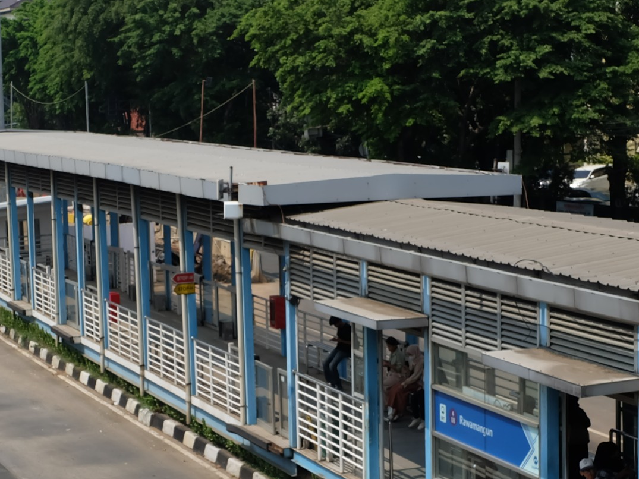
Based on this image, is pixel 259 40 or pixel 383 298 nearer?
pixel 383 298

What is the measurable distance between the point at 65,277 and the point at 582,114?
1462cm

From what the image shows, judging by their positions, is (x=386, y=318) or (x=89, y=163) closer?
(x=386, y=318)

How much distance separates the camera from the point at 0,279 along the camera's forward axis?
2956 cm

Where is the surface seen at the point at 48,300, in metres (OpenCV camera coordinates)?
(-5.28, 1.18, 26.05)

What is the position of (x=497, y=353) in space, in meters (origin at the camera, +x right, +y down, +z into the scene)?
(1.53, 0.99, 11.76)

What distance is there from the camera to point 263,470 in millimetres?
17496

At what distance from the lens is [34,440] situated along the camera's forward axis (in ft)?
65.6

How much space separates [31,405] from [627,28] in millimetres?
20472

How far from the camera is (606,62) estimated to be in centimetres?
3596

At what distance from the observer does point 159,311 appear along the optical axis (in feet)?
87.5

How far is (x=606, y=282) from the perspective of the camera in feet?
35.3

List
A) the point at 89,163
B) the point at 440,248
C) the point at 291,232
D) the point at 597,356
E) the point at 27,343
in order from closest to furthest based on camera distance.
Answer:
the point at 597,356
the point at 440,248
the point at 291,232
the point at 89,163
the point at 27,343

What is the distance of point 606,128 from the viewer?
117ft

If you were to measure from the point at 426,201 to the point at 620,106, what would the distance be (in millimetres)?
20454

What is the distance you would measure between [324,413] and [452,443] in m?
2.71

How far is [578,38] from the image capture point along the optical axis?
34407 mm

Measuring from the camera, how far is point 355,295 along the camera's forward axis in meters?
14.8

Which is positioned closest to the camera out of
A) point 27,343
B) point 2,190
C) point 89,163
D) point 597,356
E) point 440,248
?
point 597,356

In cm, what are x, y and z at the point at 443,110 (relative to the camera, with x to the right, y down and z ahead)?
(334, -349, 3740)

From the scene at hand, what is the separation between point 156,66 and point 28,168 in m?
28.4

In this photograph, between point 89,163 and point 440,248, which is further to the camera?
point 89,163

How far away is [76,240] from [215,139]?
29375 millimetres
